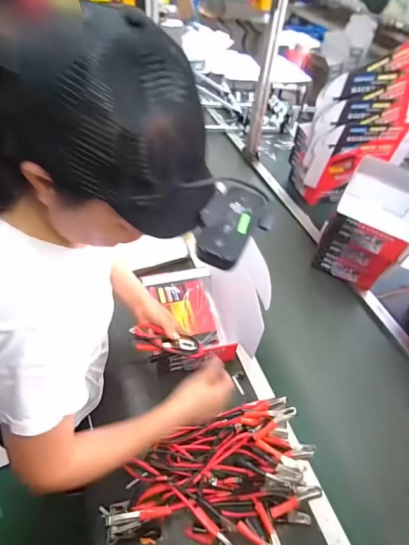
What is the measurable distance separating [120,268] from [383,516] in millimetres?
764

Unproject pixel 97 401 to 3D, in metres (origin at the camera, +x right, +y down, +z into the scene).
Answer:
(-0.226, 0.273, 0.767)

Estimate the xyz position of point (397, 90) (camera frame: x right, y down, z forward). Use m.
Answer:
(0.593, -0.560, 1.119)

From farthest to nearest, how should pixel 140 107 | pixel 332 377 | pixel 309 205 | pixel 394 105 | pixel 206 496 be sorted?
1. pixel 309 205
2. pixel 394 105
3. pixel 332 377
4. pixel 206 496
5. pixel 140 107

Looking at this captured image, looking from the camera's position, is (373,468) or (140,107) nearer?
(140,107)

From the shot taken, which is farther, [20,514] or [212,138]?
[212,138]

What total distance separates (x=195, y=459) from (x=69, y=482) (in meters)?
0.273

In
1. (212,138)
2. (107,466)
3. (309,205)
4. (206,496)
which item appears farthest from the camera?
(212,138)

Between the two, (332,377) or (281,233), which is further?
(281,233)

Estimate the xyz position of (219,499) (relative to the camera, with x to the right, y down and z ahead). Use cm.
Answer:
(2.8, 42.2, 67.4)

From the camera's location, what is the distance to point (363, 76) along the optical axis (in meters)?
1.069

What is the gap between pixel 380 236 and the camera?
3.200 feet

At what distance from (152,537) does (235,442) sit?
219mm

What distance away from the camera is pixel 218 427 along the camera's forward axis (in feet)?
2.445

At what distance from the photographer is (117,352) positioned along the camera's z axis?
0.919 meters

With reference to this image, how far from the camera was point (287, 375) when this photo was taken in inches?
36.41

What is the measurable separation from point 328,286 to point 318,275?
1.79 inches

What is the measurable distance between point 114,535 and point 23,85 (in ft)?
2.235

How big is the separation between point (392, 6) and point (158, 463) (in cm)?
76.1

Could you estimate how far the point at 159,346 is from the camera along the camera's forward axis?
72.7 centimetres

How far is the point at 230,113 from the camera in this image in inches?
73.80

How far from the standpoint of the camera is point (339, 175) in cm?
136.5

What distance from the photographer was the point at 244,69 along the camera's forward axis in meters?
2.240
